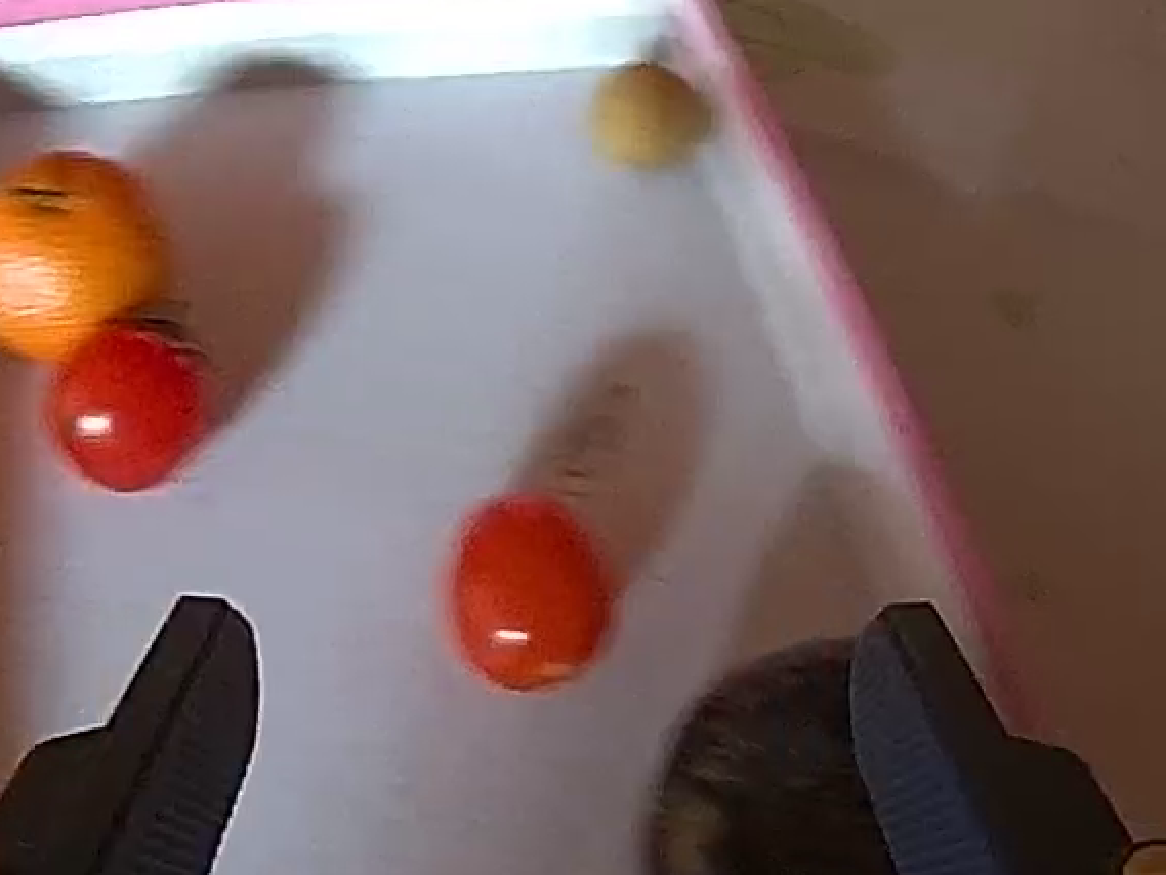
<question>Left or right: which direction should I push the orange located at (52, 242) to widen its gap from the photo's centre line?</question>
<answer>Left</answer>
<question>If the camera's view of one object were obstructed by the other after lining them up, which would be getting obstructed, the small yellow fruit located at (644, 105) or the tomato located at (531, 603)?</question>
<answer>The small yellow fruit</answer>
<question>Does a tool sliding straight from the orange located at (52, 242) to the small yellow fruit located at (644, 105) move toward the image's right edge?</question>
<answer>Yes</answer>
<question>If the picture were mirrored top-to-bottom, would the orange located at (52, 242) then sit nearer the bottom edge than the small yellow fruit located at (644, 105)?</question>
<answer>No</answer>
